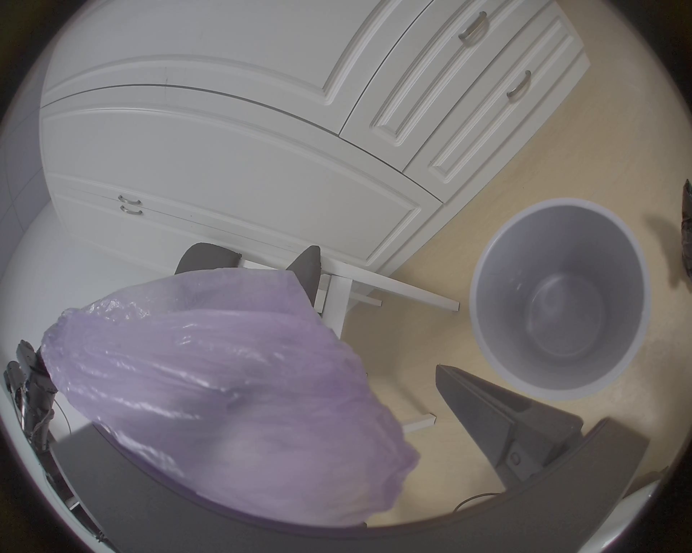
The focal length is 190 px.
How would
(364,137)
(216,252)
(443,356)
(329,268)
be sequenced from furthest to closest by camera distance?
(216,252)
(443,356)
(364,137)
(329,268)

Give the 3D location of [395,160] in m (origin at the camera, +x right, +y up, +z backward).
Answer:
(0.122, 0.288, -0.405)

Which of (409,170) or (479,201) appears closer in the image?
(409,170)

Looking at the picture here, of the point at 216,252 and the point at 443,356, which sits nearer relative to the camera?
the point at 443,356

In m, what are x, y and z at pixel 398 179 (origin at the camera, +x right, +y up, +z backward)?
(0.139, 0.261, -0.449)

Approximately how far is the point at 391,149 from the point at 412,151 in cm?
5.4

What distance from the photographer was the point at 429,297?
425 millimetres

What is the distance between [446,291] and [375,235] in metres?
0.290

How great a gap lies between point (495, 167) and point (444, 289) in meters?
0.406

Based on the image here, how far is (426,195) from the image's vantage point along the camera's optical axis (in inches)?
19.24

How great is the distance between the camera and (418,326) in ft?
1.933

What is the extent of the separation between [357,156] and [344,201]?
0.129m

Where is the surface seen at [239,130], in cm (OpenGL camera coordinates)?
(-24.2, 33.5, -31.8)

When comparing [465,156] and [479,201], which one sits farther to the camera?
[479,201]

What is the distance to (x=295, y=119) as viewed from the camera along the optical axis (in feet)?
1.048

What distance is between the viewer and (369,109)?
1.011 feet

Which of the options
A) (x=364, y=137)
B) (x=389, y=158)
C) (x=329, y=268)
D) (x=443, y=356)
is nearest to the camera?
(x=329, y=268)

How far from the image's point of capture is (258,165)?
394 millimetres

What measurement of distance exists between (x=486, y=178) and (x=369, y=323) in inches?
28.63

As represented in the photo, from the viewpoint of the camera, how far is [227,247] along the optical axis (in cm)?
59.7

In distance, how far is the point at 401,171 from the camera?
1.404 ft

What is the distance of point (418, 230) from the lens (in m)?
0.603

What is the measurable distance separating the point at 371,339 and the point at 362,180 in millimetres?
636
